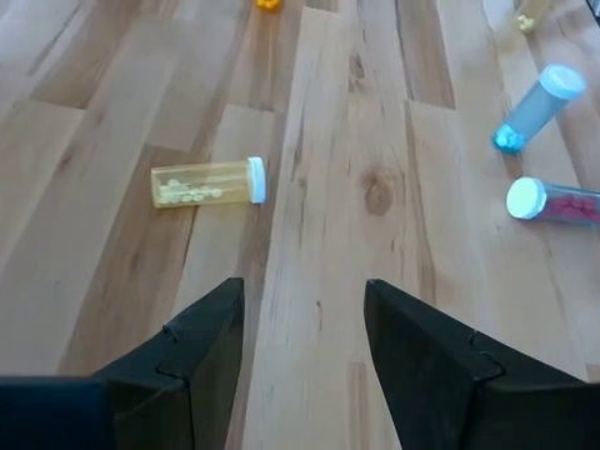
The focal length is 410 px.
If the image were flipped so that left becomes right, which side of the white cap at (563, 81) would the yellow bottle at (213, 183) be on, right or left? right
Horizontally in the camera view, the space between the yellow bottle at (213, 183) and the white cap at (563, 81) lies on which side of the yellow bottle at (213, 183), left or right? right
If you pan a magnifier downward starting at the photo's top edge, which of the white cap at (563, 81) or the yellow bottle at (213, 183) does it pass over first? the white cap
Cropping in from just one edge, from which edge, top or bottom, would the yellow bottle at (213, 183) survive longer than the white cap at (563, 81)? top
